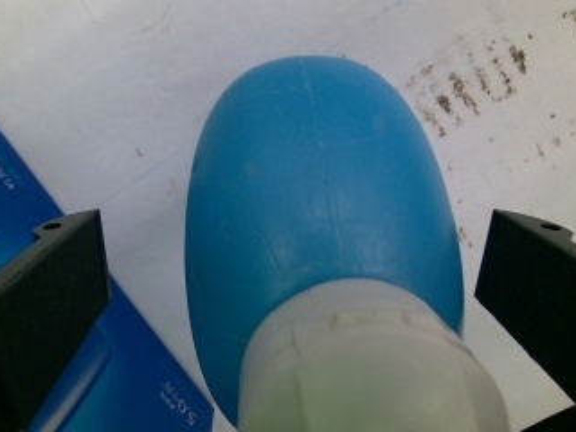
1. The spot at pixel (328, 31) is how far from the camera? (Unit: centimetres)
21.1
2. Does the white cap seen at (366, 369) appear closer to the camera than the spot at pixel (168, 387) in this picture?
yes
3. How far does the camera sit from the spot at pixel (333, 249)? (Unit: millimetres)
60
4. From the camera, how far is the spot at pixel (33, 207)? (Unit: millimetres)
196
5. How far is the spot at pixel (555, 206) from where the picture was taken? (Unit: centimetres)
25.0
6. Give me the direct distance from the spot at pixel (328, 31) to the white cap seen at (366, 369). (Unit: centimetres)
20.4
